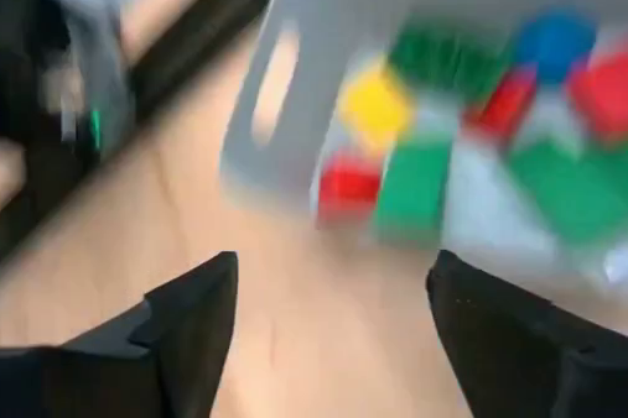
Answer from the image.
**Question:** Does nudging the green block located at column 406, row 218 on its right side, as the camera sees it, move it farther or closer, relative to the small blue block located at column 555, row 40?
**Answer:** farther

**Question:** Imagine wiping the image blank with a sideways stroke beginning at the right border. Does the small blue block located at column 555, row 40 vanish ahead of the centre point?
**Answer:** yes

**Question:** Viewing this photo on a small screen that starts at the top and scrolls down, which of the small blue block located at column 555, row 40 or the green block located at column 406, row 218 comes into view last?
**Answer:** the green block

